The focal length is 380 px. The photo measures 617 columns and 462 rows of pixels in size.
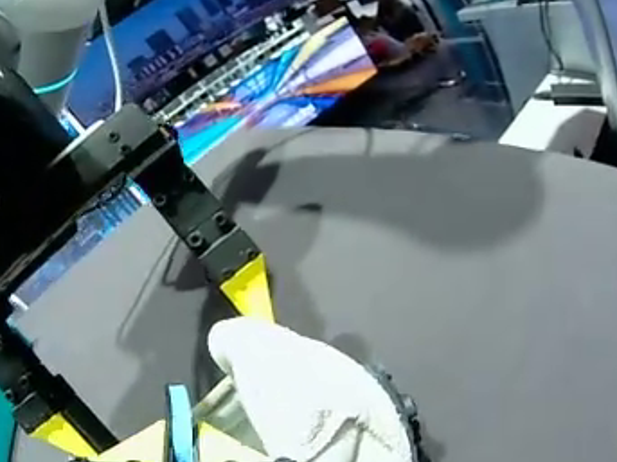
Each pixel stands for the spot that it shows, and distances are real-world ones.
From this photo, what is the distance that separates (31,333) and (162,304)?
41.2 centimetres

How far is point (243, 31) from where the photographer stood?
2410 mm

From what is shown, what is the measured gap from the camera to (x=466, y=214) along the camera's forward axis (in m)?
0.28

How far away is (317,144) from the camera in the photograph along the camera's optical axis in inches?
21.53

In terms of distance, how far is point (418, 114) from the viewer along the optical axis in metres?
2.36

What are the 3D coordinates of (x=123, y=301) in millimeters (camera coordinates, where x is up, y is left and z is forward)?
(-92, 246, 460)

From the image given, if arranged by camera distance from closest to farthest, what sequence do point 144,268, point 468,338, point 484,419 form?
1. point 484,419
2. point 468,338
3. point 144,268

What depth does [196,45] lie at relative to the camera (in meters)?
2.39

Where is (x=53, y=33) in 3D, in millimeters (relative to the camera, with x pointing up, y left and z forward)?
(149, 162, 197)

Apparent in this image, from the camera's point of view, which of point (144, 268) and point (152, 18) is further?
point (152, 18)

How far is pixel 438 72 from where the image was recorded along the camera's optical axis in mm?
2703

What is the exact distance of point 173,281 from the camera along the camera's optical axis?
435mm

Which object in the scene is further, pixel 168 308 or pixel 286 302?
pixel 168 308

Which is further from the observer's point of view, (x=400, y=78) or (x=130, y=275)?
(x=400, y=78)

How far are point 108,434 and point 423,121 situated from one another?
2404 millimetres

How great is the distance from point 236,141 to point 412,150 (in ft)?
1.67

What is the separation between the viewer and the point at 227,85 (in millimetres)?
2310

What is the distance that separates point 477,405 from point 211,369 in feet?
0.66

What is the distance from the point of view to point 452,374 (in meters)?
0.19

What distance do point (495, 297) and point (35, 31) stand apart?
0.34 meters

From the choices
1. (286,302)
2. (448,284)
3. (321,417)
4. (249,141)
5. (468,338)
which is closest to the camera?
(321,417)

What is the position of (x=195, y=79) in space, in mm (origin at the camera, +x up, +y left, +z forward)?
(1034, 693, 2343)

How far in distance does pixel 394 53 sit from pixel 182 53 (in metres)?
1.89
